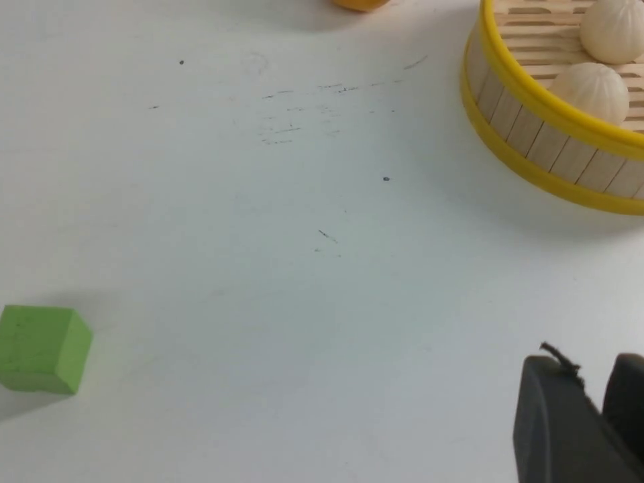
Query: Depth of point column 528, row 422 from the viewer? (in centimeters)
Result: 10.5 cm
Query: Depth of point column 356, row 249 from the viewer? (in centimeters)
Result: 37.1 cm
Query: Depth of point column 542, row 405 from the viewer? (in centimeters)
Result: 9.5 cm
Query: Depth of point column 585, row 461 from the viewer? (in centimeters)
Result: 8.2 cm
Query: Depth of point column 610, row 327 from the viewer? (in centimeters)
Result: 35.1 cm
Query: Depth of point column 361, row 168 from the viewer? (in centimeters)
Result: 40.6 cm
